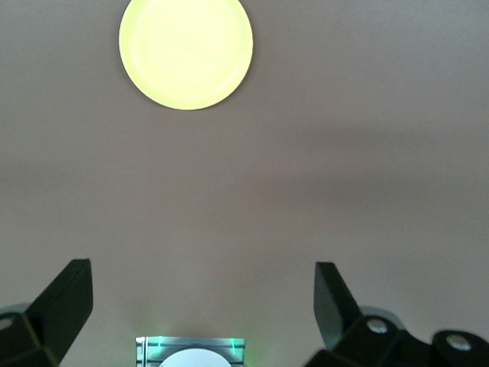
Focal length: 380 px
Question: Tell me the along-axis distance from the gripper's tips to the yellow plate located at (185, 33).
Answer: I'd say 39.3 cm.

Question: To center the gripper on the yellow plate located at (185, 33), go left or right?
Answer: Should be left.

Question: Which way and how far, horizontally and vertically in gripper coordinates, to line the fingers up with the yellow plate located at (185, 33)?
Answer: Move 5.2 cm to the left and 15.7 cm up.

